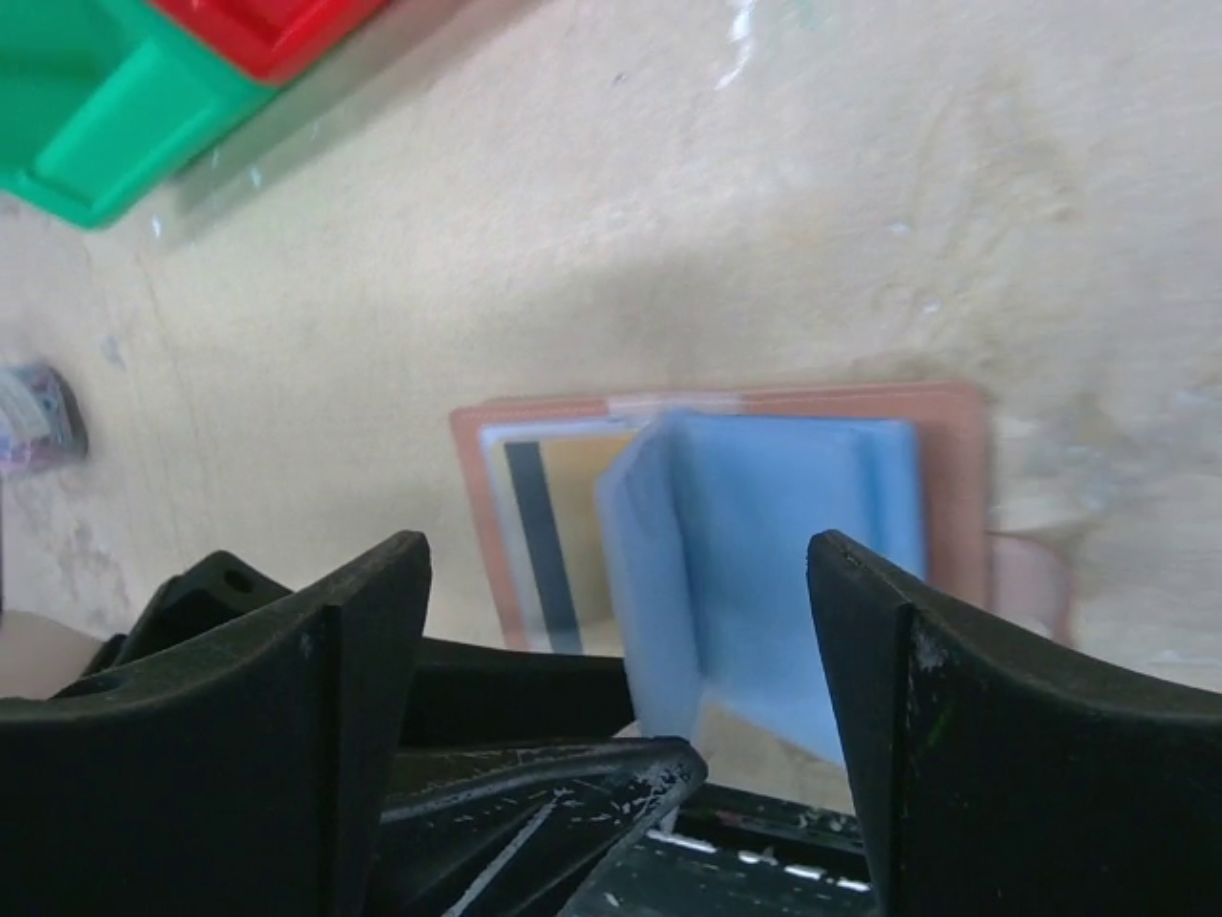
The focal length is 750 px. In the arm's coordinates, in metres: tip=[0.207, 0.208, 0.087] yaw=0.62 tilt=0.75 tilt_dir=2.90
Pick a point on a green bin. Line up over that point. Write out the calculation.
Green bin: pixel (111, 96)
Where the gripper would land: (734, 464)
Gap right in the image: about -0.187 m
Gap up in the image: about 0.096 m
Image right, in the arm's axes = (cos(yaw), sin(yaw)) = (cos(0.62), sin(0.62)) = (0.814, 0.581)
Image up, in the arm's axes = (-sin(yaw), cos(yaw)) = (-0.581, 0.814)
Move = gap right * image right + gap up * image up = -0.187 * (0.814, 0.581) + 0.096 * (-0.581, 0.814) = (-0.208, -0.031) m
New position = tip + move = (0.207, 0.208) + (-0.208, -0.031) = (-0.001, 0.177) m
Length of the move = sqrt((-0.208)^2 + (-0.031)^2) = 0.210 m
Already lined up (within 0.02 m)? 0.210 >= 0.02, so no
